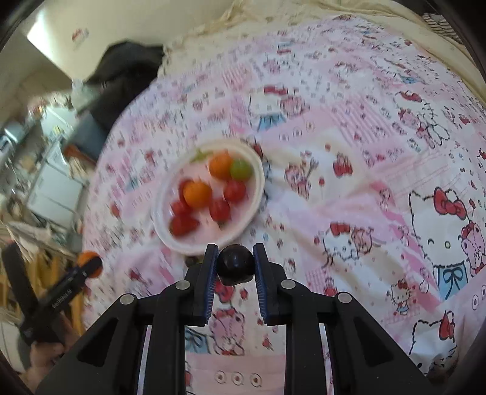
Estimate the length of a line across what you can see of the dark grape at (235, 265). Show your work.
Physical size ≈ 2.4 cm
Edges: (231, 244), (239, 283)
Size in the image = sqrt((239 - 231)^2 + (283 - 244)^2) = 40 px
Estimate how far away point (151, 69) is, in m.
0.847
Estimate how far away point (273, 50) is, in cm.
40.4
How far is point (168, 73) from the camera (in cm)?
72.9
